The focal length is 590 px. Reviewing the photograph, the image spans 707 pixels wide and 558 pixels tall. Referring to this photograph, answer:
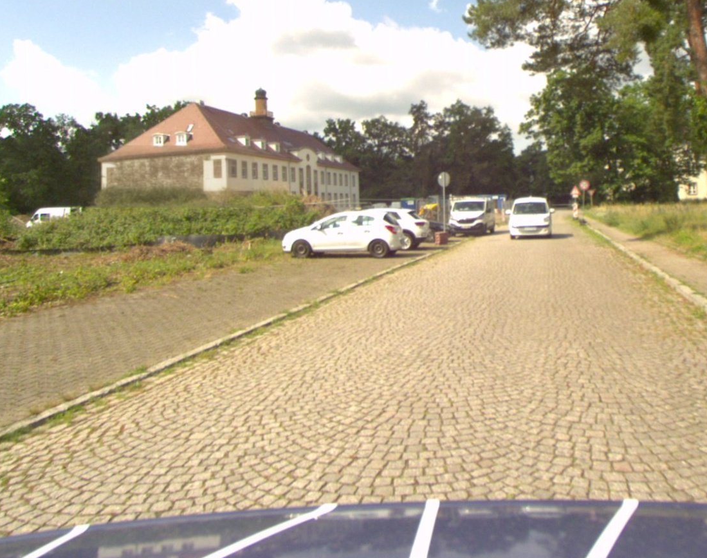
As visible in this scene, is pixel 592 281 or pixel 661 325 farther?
pixel 592 281

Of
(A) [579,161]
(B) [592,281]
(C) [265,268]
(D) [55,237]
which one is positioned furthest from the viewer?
(A) [579,161]

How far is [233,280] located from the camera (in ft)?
48.3

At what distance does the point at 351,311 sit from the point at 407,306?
0.93m

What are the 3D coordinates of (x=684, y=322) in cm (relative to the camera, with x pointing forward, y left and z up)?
(741, -446, -59)

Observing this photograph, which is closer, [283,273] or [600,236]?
[283,273]

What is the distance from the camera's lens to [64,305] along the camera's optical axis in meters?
11.6

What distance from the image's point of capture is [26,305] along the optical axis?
1123cm

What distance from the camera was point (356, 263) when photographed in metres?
17.7

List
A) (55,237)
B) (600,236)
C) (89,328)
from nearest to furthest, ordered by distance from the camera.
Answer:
(89,328) < (600,236) < (55,237)

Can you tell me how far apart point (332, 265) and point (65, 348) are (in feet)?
32.1

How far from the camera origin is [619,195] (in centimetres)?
6268

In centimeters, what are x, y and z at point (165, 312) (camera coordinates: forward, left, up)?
(1084, 311, -51)

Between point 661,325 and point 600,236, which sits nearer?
point 661,325

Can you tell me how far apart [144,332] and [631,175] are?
62.8 m

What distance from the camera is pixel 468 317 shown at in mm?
8247

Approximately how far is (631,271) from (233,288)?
8.94 metres

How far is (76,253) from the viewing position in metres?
26.8

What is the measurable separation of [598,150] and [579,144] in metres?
3.04

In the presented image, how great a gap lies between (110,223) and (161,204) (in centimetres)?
434

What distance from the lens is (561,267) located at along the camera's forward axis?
1381cm

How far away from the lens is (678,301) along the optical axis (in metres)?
8.92

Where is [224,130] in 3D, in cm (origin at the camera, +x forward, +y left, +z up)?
(7801, 1615, 1962)
